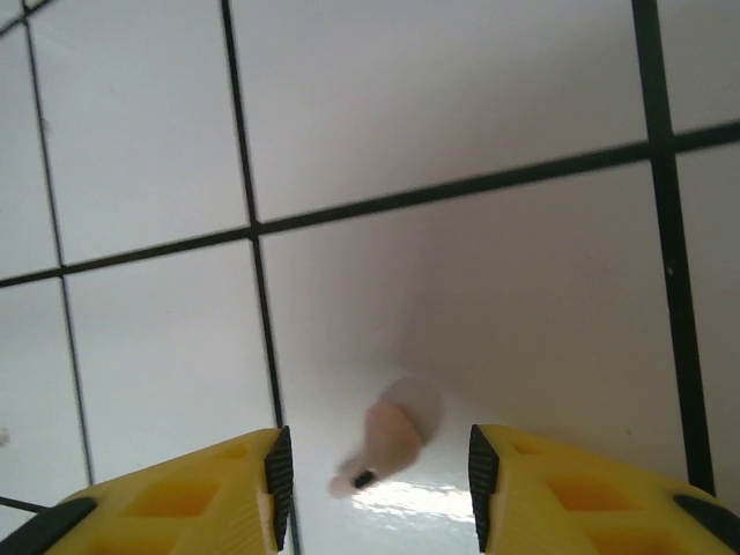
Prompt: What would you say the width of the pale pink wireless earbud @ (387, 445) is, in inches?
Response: About 0.6 in

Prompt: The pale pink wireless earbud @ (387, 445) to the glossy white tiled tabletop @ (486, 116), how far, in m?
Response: About 0.082 m

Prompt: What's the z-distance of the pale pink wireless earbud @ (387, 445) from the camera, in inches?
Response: About 4.5 in

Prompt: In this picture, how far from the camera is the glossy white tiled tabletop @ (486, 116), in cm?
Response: About 9.8 cm

